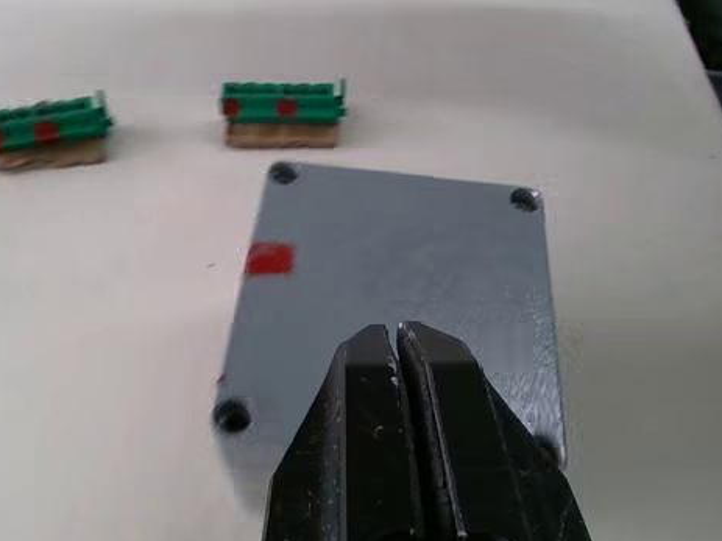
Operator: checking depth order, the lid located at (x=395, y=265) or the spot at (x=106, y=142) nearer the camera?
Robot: the lid located at (x=395, y=265)
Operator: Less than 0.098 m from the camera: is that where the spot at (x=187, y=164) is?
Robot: no
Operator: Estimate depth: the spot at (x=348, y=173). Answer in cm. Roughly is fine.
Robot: 16 cm
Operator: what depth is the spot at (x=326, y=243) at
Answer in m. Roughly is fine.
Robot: 0.15 m
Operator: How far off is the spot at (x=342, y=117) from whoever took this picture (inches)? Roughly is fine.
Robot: 10 in
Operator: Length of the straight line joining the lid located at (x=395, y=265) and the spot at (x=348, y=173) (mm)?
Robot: 31 mm
